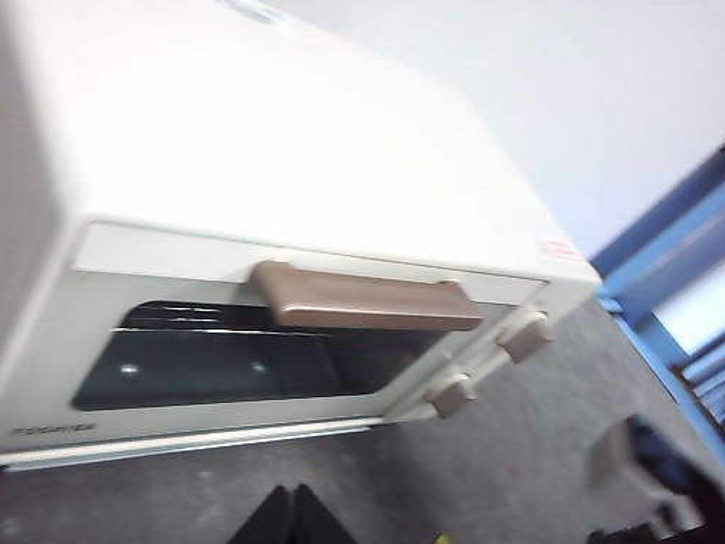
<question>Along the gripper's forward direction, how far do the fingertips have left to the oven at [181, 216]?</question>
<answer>13.0 cm.</answer>
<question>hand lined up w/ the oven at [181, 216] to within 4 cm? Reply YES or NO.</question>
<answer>NO.</answer>
